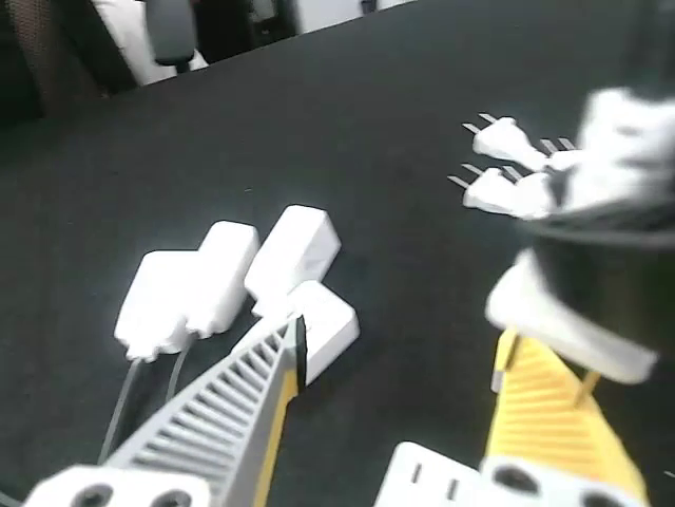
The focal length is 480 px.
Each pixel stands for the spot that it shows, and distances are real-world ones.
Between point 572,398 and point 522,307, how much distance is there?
2.2 cm

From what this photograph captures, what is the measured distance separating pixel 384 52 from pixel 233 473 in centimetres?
41.4

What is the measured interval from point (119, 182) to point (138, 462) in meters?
0.303

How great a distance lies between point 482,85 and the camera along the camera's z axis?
37.3 cm

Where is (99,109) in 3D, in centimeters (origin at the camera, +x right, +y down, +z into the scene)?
(-19.8, -12.1, 42.3)

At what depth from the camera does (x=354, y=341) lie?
23.3cm

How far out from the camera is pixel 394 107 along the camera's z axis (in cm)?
36.7

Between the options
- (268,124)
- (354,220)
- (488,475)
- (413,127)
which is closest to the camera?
(488,475)

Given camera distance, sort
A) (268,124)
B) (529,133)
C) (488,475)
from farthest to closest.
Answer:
(268,124) > (529,133) > (488,475)

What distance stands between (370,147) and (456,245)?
0.107 meters

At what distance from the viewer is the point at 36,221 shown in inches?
12.92

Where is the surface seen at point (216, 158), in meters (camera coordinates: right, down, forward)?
(-0.080, -0.065, 0.350)

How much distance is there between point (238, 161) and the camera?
0.345 m

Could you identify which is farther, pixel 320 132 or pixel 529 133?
pixel 320 132

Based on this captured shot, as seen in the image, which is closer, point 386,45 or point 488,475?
point 488,475

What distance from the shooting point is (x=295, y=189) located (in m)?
0.315

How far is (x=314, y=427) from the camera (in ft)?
0.679

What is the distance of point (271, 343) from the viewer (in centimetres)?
11.4

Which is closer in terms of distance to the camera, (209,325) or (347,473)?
(347,473)

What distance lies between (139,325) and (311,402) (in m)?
0.090

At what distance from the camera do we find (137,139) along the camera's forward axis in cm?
38.1

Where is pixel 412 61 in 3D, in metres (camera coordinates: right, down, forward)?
(0.074, -0.158, 0.410)

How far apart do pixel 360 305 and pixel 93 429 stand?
0.449 ft
